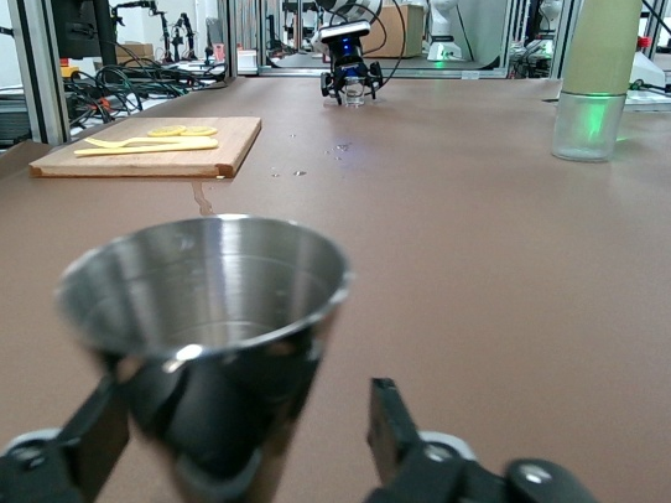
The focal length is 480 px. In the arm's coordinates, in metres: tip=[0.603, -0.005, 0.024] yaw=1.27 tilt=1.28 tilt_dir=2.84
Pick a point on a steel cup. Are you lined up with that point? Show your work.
Steel cup: at (204, 317)
Going straight down, the gripper lands at: (250, 392)
Error right in the image ≈ -0.014 m
Error up in the image ≈ 0.008 m
Image right, in the arm's axes = (cos(yaw), sin(yaw)) = (cos(1.27), sin(1.27)) = (0.296, 0.955)
Image up, in the arm's axes = (-sin(yaw), cos(yaw)) = (-0.955, 0.296)
Move = error right × image right + error up × image up = -0.014 × (0.296, 0.955) + 0.008 × (-0.955, 0.296) = (-0.012, -0.011) m
Goal = tip + move = (0.603, -0.005) + (-0.012, -0.011) = (0.591, -0.016) m
Distance to move = √((-0.012)² + (-0.011)²) = 0.016 m
Lined up (within 0.02 m)? 0.016 < 0.02, so yes
